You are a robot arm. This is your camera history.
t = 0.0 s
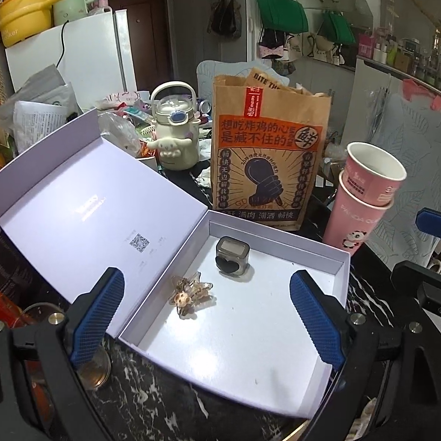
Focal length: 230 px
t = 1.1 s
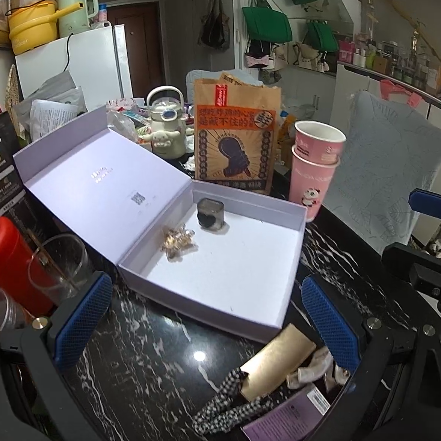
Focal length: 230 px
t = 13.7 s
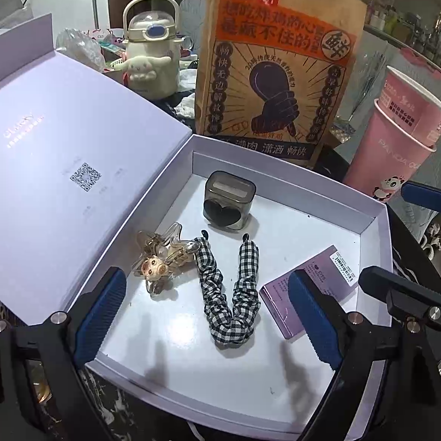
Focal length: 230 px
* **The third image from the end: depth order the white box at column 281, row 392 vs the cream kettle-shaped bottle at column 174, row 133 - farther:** the cream kettle-shaped bottle
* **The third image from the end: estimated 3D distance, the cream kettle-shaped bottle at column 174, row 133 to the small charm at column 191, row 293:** 30.9 centimeters
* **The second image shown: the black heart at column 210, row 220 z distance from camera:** 39.6 centimeters
